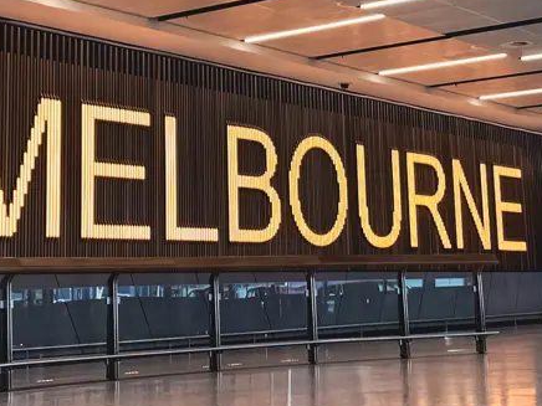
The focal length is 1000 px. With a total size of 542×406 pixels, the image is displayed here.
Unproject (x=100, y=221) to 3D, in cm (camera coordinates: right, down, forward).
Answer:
(-201, 22, 1188)

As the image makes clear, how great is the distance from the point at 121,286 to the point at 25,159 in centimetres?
304

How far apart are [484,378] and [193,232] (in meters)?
6.81

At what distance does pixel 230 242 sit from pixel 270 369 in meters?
4.98

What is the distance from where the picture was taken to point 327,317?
16.2 metres

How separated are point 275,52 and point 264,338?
4375mm

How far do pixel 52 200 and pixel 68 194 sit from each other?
0.87ft

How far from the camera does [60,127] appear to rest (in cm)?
1162

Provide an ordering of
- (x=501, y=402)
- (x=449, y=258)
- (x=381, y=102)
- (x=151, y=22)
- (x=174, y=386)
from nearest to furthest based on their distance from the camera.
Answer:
(x=501, y=402) → (x=174, y=386) → (x=449, y=258) → (x=151, y=22) → (x=381, y=102)

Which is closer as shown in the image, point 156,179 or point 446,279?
point 156,179

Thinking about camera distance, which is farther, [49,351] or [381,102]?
[381,102]

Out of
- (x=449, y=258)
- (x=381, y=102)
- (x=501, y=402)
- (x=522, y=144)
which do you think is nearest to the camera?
(x=501, y=402)

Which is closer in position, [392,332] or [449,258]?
[449,258]

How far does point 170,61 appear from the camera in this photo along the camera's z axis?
13.3 m

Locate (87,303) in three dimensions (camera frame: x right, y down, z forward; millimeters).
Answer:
(-2411, 1327, 13296)

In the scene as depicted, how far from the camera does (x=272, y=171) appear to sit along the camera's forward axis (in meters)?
14.3

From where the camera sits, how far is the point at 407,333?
945 cm

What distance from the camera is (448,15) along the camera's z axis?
1141 cm

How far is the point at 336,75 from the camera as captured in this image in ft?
48.1

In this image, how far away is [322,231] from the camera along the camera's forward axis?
1481 centimetres

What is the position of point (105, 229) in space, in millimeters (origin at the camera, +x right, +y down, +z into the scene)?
(-1952, 308, 11894)

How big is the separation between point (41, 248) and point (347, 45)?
4828mm

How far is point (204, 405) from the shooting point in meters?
5.45
